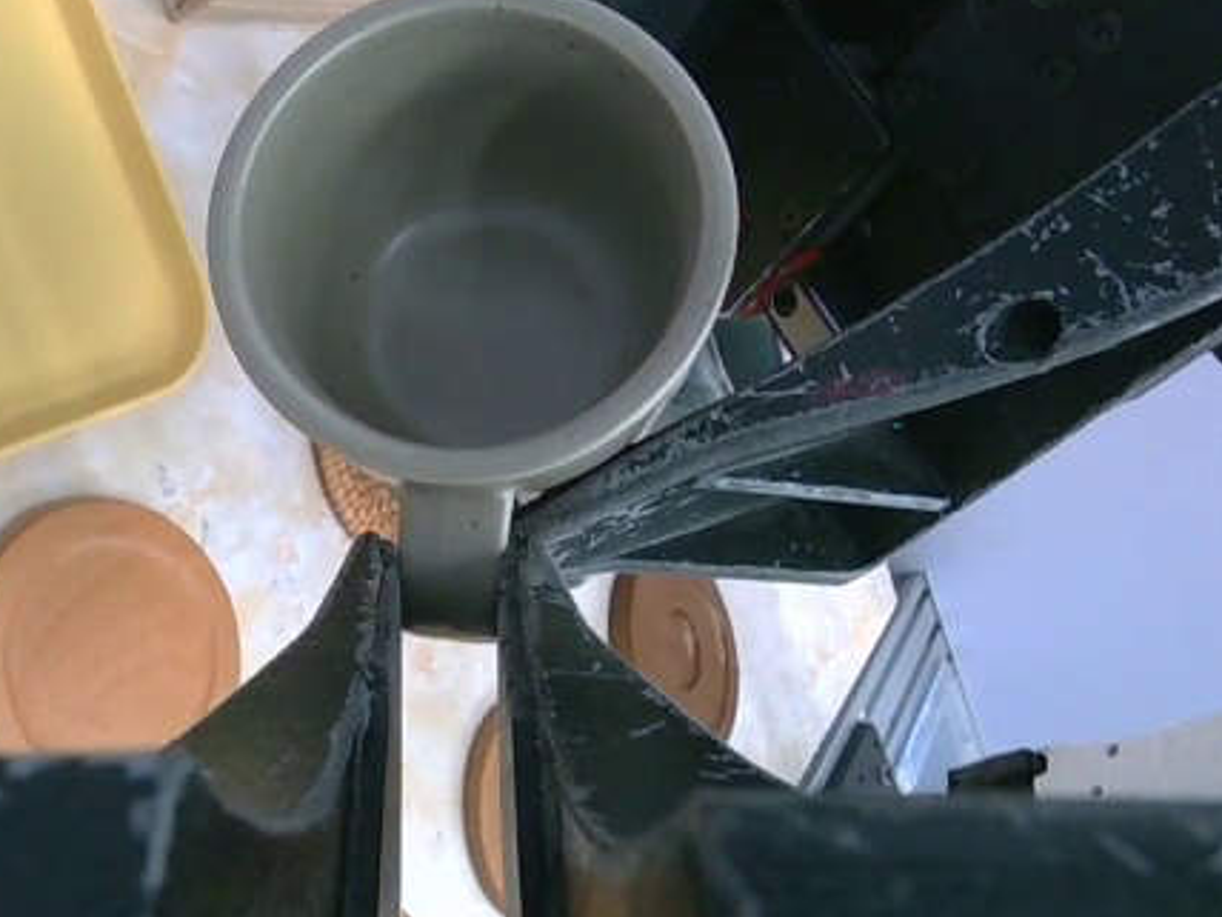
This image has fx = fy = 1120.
[INFO] the grey cup @ (472, 212) span across (millimetres): 65
[INFO] distance the grey cup @ (472, 212) to the woven coaster @ (364, 504) (millimetres): 246
[INFO] the woven coaster @ (364, 504) distance to camera (millimetres): 409
